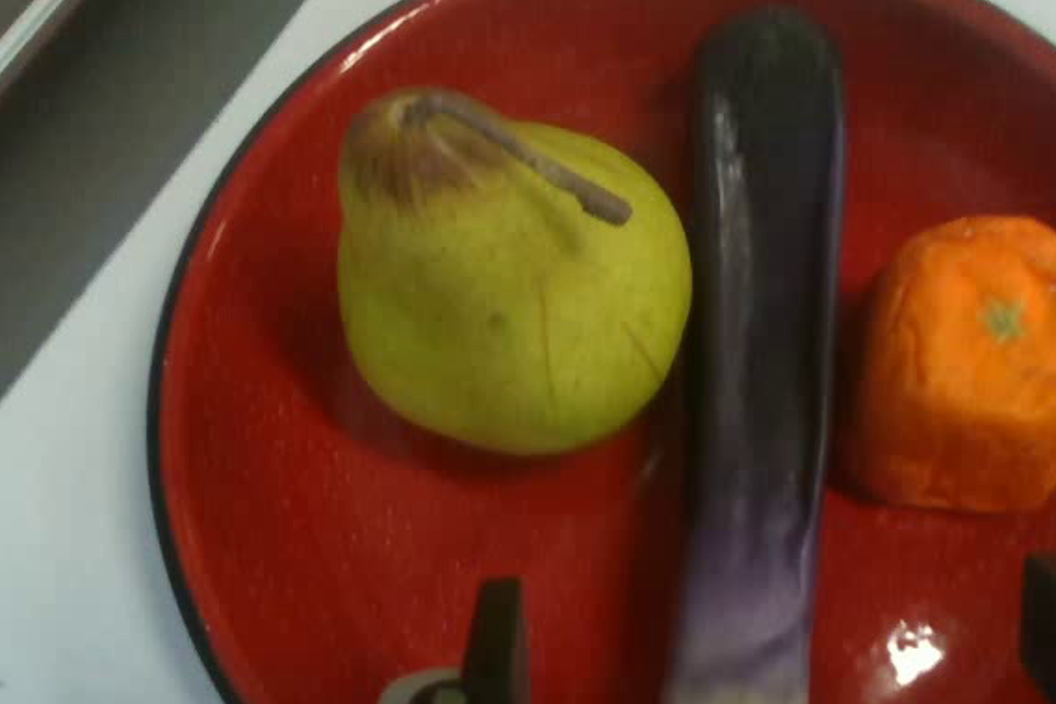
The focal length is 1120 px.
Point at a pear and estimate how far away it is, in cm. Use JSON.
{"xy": [503, 279], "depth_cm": 21.3}
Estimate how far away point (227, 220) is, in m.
0.262
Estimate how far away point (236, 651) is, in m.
0.233
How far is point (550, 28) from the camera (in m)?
0.300
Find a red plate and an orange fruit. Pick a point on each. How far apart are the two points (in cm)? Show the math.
Red plate: at (318, 522), depth: about 26.5 cm
Orange fruit: at (982, 363), depth: about 23.2 cm
Offset in the image plane: about 14.8 cm
Depth offset = 26.5 - 23.2 = 3.3 cm
Distance = sqrt(offset in the image plane^2 + depth offset^2) = sqrt(14.8^2 + 3.3^2) = 15.2 cm
